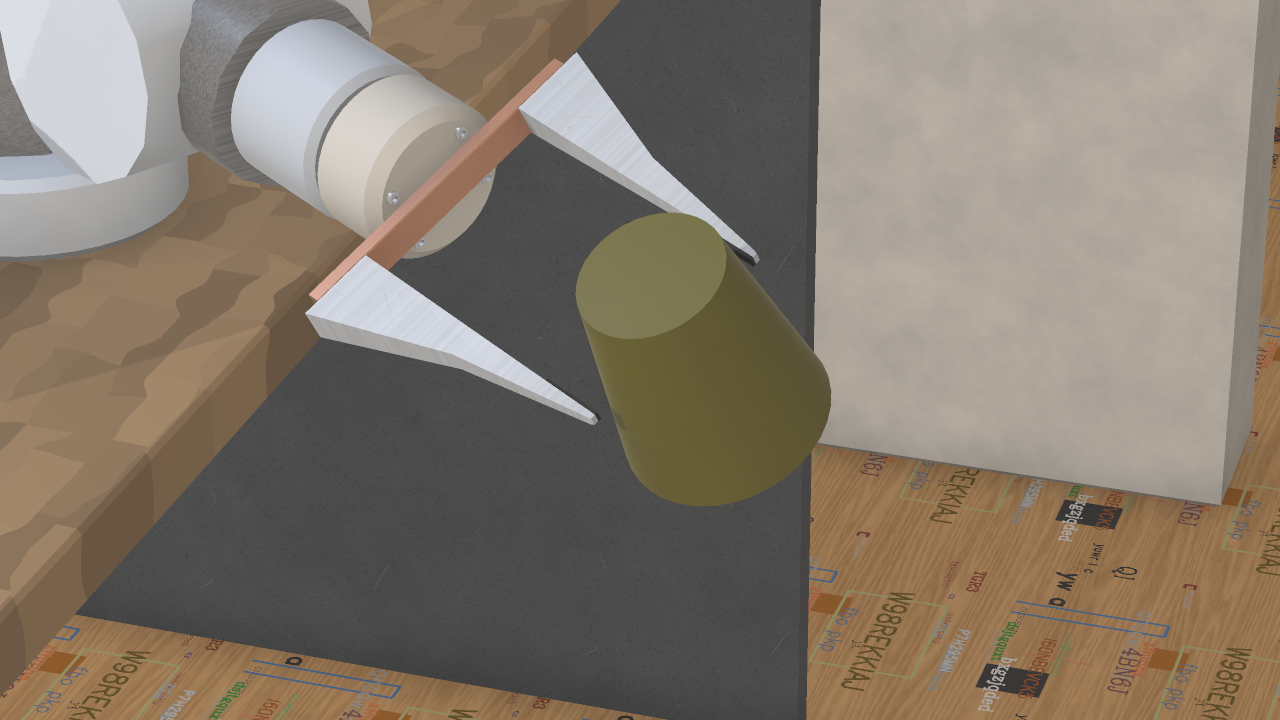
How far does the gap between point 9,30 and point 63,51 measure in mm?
36

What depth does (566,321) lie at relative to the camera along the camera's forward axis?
7.473 ft

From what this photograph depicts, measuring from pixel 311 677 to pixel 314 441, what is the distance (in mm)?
157

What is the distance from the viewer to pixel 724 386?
1.254 meters

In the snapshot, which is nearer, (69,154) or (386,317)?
(386,317)

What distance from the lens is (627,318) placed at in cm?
124.4

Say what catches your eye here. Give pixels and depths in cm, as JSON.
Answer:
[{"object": "cup", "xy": [698, 363], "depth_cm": 124.5}]

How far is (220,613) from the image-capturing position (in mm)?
2456

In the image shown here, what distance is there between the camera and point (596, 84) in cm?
136.1

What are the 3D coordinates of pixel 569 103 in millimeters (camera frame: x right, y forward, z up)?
(-25, 1360, 90)

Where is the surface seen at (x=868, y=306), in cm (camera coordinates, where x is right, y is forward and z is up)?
(15.5, 262.7, 3.6)

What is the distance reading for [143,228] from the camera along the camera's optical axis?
1538 millimetres

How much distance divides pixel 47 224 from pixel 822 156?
113.4cm

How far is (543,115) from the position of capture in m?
1.360

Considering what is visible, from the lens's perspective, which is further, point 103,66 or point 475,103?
point 475,103

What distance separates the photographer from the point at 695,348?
1241 millimetres

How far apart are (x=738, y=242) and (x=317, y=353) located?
3.514ft

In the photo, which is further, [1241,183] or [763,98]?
[1241,183]
